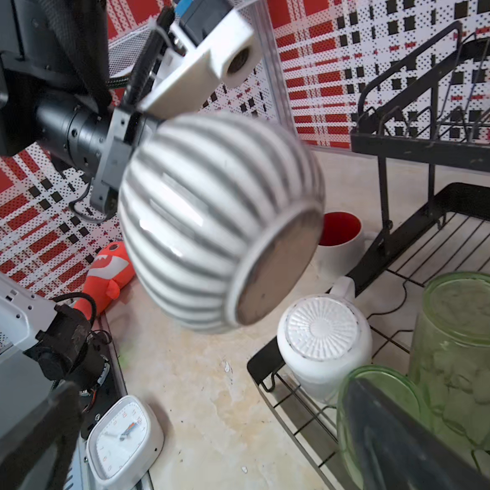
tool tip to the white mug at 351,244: 376 mm.
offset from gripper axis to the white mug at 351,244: Right by 201 mm, down by 92 mm.
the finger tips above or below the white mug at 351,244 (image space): Below.
